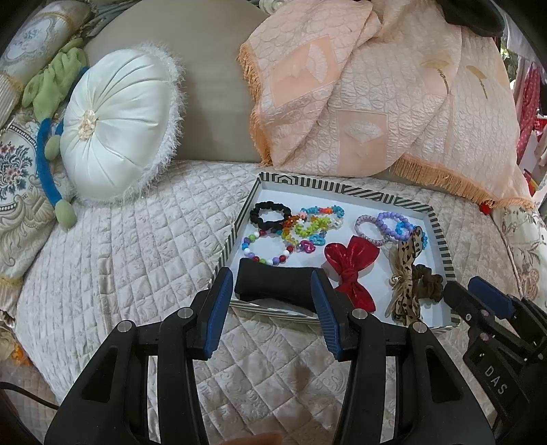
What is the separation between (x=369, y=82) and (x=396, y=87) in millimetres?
54

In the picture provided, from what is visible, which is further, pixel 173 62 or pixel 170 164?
pixel 170 164

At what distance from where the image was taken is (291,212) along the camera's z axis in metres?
0.345

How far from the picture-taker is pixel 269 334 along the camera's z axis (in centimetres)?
22.1

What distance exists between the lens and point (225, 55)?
33.3 cm

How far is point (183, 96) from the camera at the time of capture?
350 millimetres

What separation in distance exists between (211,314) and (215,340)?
0.037 ft

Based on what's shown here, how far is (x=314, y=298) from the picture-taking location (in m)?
0.110

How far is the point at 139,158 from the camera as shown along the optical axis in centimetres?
33.4

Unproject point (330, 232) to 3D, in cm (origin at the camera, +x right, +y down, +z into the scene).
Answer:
(9.2, 1.2, 31.8)

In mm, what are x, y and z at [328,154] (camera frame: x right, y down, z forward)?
(117, -140, 397)

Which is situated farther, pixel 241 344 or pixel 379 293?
pixel 379 293

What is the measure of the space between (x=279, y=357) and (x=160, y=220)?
29.7 centimetres

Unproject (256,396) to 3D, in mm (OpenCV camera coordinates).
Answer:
(-15, 182, 168)

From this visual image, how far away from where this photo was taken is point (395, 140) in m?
0.328

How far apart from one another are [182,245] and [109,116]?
0.309m

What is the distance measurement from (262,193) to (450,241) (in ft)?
1.253

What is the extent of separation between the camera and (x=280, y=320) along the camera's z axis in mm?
232

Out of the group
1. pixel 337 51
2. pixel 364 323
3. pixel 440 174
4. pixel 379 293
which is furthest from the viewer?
pixel 440 174

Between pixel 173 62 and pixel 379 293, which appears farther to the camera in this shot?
pixel 173 62

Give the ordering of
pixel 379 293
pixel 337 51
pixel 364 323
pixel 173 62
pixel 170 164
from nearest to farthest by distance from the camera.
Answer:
pixel 364 323, pixel 379 293, pixel 337 51, pixel 173 62, pixel 170 164

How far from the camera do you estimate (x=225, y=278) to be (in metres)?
0.104

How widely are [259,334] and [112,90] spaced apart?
50.1 cm
